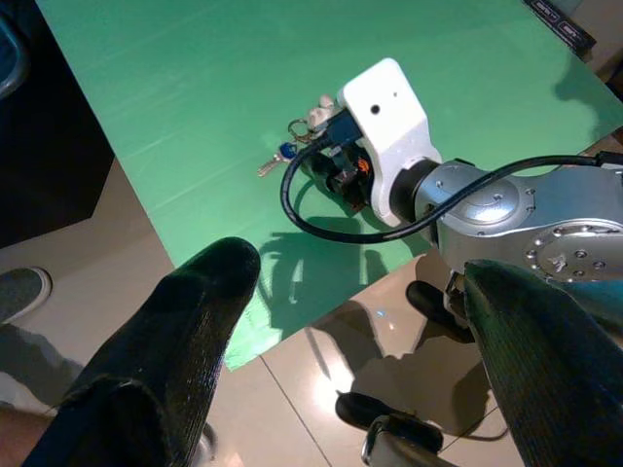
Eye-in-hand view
- Compute the depth difference, the spot at pixel x=141, y=196 minus the spot at pixel x=527, y=310. Report lengths in millimeters. No need to be exact.
- Roughly 297 mm.
- Find the distance between the spot at pixel x=164, y=292 and the camera. Report lengths in millimeters. No need to be exact.
- Roughly 74 mm.
- Estimate how far from the lens the spot at pixel x=444, y=39 is. Report lengths in millimeters. No need to be exact.
- Roughly 425 mm.
